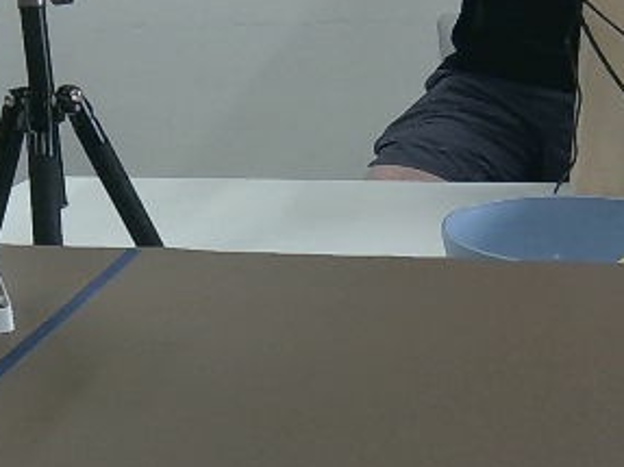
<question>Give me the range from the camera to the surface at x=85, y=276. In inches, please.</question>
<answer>around 24.5 inches</answer>
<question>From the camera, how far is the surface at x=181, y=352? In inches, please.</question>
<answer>around 19.7 inches</answer>
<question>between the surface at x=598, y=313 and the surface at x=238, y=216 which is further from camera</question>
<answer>the surface at x=238, y=216</answer>
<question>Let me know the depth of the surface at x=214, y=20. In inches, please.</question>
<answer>around 96.3 inches</answer>
